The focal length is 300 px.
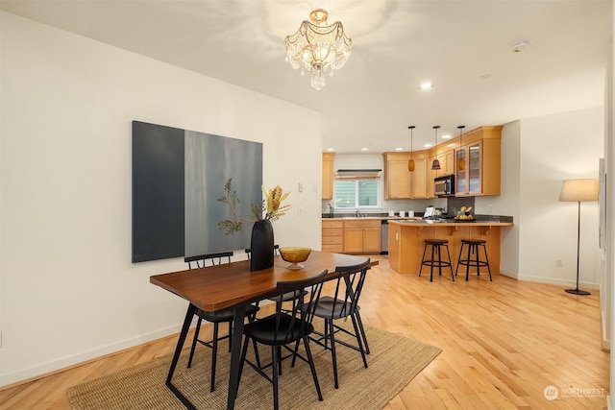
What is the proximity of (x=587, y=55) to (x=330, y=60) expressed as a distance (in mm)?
2317

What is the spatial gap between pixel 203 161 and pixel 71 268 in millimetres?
1351

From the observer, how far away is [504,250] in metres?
4.94

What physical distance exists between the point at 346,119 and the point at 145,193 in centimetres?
301

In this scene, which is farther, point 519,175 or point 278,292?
point 519,175

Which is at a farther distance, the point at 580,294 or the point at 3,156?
the point at 580,294

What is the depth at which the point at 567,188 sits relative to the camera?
13.1 ft

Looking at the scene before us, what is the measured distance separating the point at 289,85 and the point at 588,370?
352cm

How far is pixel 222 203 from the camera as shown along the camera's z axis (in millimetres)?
3035

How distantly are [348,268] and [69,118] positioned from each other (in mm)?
2312

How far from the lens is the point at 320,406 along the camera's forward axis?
176 cm

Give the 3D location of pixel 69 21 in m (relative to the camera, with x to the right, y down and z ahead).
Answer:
(-1.67, -1.29, 2.08)

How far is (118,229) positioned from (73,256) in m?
0.35

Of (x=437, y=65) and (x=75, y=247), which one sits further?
(x=437, y=65)

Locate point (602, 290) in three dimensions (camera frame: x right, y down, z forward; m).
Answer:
(2.82, 0.81, 2.82)

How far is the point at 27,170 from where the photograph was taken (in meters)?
2.04

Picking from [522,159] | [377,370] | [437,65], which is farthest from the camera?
[522,159]

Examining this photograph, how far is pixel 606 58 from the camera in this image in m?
2.54

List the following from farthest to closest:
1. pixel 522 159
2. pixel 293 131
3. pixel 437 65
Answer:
pixel 522 159 > pixel 293 131 > pixel 437 65

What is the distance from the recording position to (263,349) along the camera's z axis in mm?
2467

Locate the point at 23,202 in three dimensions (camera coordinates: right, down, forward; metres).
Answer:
(-1.94, -0.02, 2.02)

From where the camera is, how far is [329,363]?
2.24 metres

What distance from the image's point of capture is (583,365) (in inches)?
86.9
